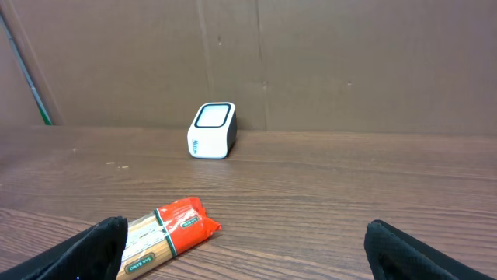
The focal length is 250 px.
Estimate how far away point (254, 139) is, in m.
0.616
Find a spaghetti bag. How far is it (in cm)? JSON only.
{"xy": [176, 226], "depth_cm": 32.0}
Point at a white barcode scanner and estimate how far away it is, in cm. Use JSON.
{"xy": [211, 137], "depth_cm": 52.6}
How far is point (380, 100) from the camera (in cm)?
54.5
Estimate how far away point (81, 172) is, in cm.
55.2
